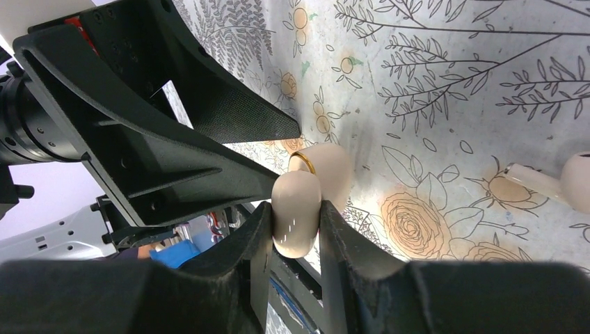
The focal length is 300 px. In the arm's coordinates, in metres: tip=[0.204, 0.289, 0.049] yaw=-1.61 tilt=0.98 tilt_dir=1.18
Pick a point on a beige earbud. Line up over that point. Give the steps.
Beige earbud: at (568, 189)
Spot straight below the gripper: (361, 177)
Gap right in the image ≈ 0.083 m
Gap up in the image ≈ 0.046 m, ignoring height (the point only appears below the landing spot because of the viewpoint)
Image right, in the arm's axes = (cos(yaw), sin(yaw)) = (cos(-1.61), sin(-1.61)) = (-0.039, -0.999)
Image up, in the arm's axes = (-sin(yaw), cos(yaw)) = (0.999, -0.039)
Move = gap right × image right + gap up × image up = 0.083 × (-0.039, -0.999) + 0.046 × (0.999, -0.039) = (0.043, -0.085) m
Goal = tip + move = (0.204, 0.289) + (0.043, -0.085) = (0.247, 0.204) m
Length of the move = √(0.043² + (-0.085)²) = 0.095 m
Lined up to begin with (within 0.02 m)? 0.095 ≥ 0.02, so no
